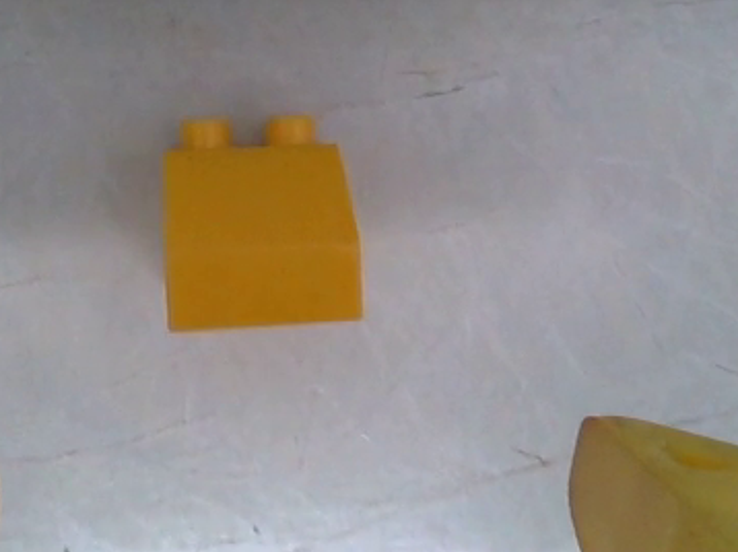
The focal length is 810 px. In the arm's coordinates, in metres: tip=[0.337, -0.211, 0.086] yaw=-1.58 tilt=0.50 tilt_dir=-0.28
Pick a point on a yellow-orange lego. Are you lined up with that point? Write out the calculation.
Yellow-orange lego: at (260, 231)
Spot straight below the gripper: (229, 346)
Gap right in the image: about 0.003 m
Gap up in the image: about 0.024 m
Image right, in the arm's axes = (cos(yaw), sin(yaw)) = (cos(-1.58), sin(-1.58)) = (-0.009, -1.000)
Image up, in the arm's axes = (-sin(yaw), cos(yaw)) = (1.000, -0.009)
Move = gap right * image right + gap up * image up = 0.003 * (-0.009, -1.000) + 0.024 * (1.000, -0.009) = (0.024, -0.003) m
New position = tip + move = (0.337, -0.211) + (0.024, -0.003) = (0.361, -0.214) m
Distance to move = sqrt(0.024^2 + (-0.003)^2) = 0.024 m
Lined up (within 0.02 m)? 0.024 >= 0.02, so no
